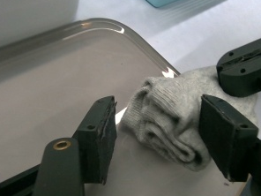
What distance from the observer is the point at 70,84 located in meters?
0.13

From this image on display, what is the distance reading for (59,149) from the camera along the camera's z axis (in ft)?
0.21

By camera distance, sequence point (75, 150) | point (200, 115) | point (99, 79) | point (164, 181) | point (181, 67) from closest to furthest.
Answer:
point (75, 150) < point (200, 115) < point (164, 181) < point (99, 79) < point (181, 67)

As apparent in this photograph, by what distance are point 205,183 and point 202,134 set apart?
48 millimetres

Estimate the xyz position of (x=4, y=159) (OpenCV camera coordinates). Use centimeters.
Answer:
(-6.5, 3.2, 10.1)

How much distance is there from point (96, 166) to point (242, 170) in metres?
0.05

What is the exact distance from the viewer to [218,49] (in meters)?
0.19

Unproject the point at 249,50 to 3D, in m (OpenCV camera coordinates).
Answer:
(0.070, -0.028, 0.109)

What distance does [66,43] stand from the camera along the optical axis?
149 millimetres

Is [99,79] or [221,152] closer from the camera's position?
[221,152]

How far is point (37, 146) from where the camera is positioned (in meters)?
0.11

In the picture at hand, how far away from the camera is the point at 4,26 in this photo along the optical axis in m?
0.12

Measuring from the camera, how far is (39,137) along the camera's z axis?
0.11m

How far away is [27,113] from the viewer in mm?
116

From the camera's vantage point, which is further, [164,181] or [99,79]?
[99,79]

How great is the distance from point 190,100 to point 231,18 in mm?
193

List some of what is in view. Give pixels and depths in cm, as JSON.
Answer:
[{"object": "folded grey sock", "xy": [167, 122], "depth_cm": 9.0}]
